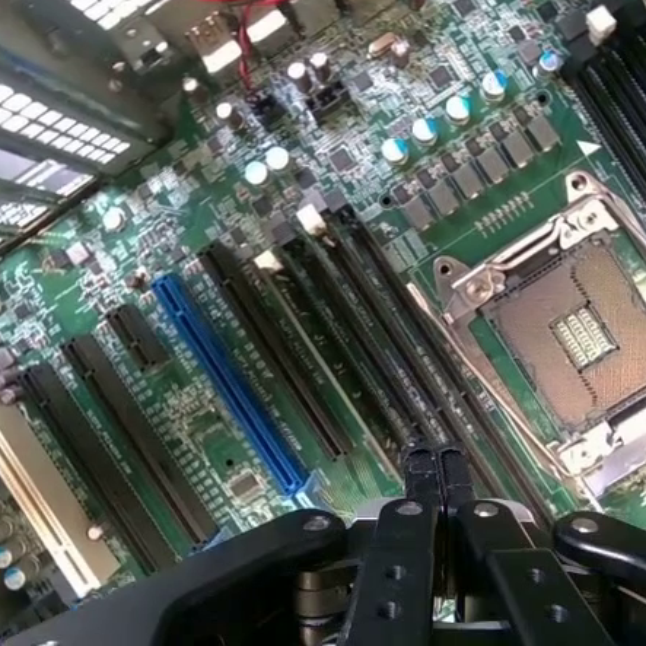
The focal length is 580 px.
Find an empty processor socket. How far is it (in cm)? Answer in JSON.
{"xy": [589, 333], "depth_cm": 20.7}
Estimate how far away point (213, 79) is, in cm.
21.0
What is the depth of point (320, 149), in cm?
21.0
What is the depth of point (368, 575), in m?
0.084
